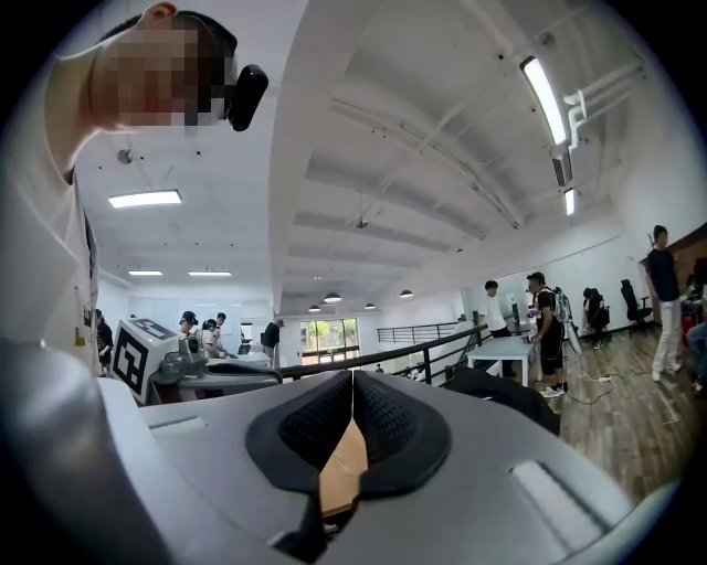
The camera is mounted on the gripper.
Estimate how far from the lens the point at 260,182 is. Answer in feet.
Approximately 7.9 feet
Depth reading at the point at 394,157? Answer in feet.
Approximately 7.1 feet
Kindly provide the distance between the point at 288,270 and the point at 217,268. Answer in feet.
Approximately 8.6 feet
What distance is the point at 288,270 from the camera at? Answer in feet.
Approximately 19.4 feet
